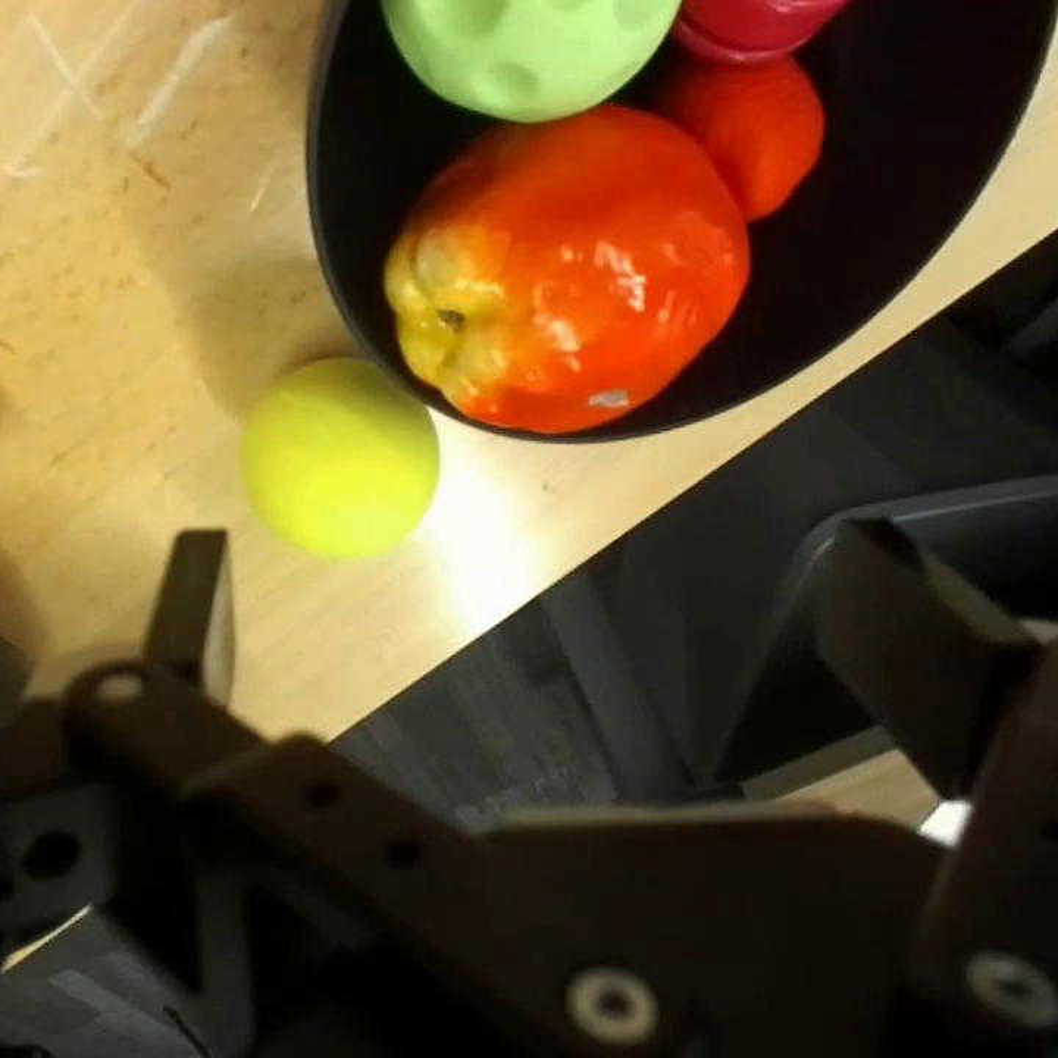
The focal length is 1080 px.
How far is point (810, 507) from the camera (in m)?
1.194
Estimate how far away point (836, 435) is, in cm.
126.8
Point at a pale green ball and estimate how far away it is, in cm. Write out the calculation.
Pixel: (531, 50)
Opposite edges: (404, 61), (647, 61)
Size in pixels = 647 − 404 = 243 px
Real size ≈ 5.3 cm
Distance = focal length × real size / size in pixels = 1080 × 5.3 / 243 = 23.6 cm
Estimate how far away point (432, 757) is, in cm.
202.6
